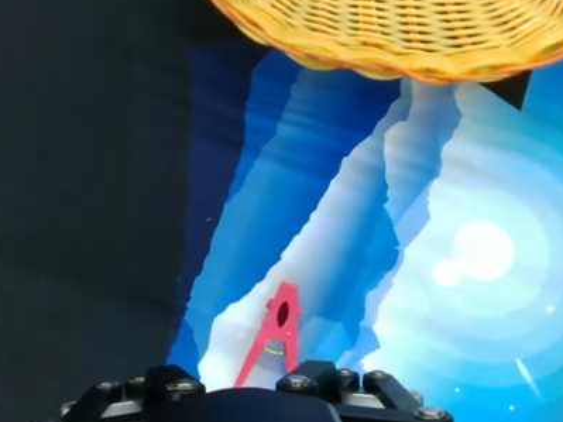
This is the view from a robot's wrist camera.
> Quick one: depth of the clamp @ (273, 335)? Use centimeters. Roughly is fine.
around 30cm
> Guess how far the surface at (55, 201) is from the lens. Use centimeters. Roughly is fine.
around 31cm
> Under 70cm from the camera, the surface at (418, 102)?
yes
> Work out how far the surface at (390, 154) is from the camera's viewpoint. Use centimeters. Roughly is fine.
around 33cm
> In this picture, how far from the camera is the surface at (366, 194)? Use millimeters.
around 320mm
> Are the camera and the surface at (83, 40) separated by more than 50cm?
no
